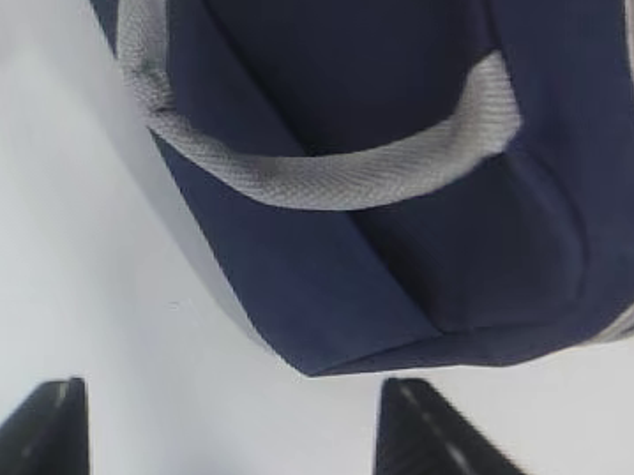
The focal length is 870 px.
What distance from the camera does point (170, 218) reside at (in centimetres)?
39.0

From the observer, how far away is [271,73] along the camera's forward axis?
0.906 ft

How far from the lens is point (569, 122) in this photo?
228 mm

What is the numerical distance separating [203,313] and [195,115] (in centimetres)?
12.3

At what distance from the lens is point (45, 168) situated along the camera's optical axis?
14.64 inches

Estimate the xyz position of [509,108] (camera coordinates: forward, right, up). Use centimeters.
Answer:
(21.7, 4.6, 3.1)

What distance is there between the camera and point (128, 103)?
15.30 inches

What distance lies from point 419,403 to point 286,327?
0.26 metres

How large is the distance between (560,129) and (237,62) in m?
0.11

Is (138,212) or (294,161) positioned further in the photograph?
(138,212)

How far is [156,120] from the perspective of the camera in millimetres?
290

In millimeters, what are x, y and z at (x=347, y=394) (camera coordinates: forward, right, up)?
(413, 14, -73)

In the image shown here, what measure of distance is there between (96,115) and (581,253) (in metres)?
0.23

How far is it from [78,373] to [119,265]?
0.05m

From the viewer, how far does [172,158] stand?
370 mm

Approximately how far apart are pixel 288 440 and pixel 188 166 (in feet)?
0.45

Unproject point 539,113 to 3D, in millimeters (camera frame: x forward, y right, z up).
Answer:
(222, 54, 31)

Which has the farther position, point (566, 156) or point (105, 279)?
point (105, 279)

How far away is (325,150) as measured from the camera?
0.28 meters

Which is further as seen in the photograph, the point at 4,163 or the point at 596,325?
the point at 4,163

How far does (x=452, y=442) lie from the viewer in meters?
0.10
